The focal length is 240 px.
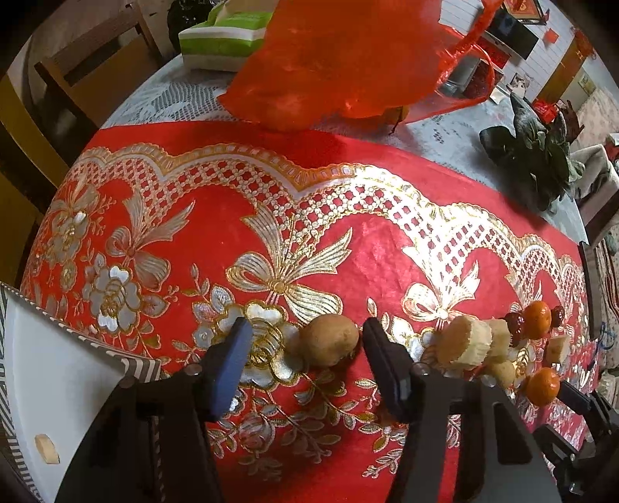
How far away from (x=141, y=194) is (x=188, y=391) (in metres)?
0.156

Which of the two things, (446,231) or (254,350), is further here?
(446,231)

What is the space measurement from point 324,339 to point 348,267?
5.3 centimetres

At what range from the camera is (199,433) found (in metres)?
0.045

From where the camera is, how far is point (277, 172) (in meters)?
0.159

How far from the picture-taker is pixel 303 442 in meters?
0.104

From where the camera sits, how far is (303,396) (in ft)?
0.375

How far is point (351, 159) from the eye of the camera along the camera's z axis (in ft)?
0.559

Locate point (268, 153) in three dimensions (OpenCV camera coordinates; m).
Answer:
(-0.029, -0.080, 0.165)

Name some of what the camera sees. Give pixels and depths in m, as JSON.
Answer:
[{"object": "round tan longan", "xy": [333, 339], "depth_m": 0.103}]

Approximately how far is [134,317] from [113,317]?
1.9 centimetres

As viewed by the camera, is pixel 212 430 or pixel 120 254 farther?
pixel 120 254

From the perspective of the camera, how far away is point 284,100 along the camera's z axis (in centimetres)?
15.1

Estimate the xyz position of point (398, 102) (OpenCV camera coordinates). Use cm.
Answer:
(5.9, -10.2, 12.1)

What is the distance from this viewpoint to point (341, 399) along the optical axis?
115mm

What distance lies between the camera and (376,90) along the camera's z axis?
0.397ft

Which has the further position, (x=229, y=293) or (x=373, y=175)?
(x=373, y=175)

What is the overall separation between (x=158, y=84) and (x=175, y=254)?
28.3 cm
